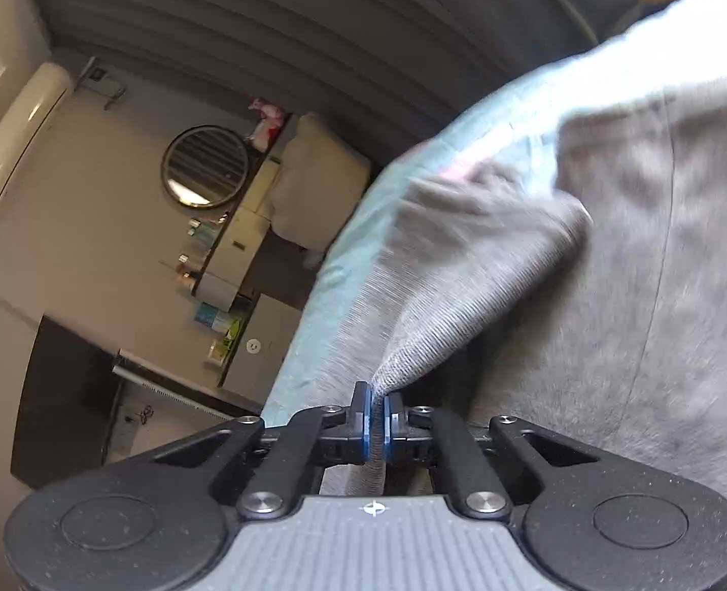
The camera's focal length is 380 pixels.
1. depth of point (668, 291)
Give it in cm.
8.9 centimetres
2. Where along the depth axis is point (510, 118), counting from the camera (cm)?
24.4 centimetres
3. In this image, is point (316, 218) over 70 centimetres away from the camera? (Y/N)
Y
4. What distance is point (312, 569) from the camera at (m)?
0.042 metres
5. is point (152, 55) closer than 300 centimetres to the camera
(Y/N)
Y
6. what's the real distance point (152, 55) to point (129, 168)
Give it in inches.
22.7 inches
